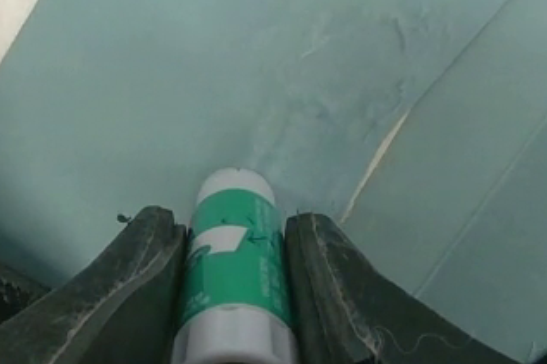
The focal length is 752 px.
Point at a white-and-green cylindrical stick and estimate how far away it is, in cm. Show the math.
Pixel: (228, 299)
Edges: (176, 321), (292, 321)
Apparent size = 292 − 176 = 116 px
True size ≈ 1.7 cm
Depth = focal length × true size ÷ apparent size = 752 × 1.7 ÷ 116 = 11.0 cm
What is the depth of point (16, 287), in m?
0.157
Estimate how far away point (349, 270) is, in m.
0.105
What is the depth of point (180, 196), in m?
0.175
